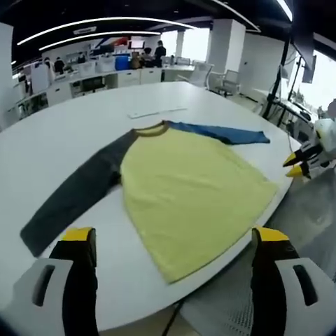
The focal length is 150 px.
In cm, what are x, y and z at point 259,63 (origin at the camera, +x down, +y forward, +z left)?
(-338.7, 322.8, -293.5)

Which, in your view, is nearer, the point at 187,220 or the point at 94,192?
the point at 187,220

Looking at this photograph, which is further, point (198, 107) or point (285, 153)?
point (198, 107)

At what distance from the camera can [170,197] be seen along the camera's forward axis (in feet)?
1.004

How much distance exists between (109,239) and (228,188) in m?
0.280

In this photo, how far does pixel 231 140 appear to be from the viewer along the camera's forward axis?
1.600ft

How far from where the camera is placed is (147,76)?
7.129ft

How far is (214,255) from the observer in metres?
0.217

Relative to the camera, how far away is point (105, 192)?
0.303m

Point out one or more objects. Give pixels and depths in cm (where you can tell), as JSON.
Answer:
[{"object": "thin white strip", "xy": [156, 112], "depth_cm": 62.4}, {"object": "grey mesh chair", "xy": [313, 210]}, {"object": "white table", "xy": [27, 161]}, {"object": "yellow shirt", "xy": [187, 185], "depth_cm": 33.1}]

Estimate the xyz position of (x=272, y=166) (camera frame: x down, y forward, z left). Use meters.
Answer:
(-0.005, 0.408, -0.351)

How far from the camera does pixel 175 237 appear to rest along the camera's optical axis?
241 mm

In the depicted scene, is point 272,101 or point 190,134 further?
point 272,101

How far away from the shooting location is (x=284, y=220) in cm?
26.2

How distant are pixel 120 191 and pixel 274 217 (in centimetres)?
36.4

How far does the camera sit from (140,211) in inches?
10.87

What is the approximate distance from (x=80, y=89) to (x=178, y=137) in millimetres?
3165

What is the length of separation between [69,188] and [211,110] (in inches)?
27.86
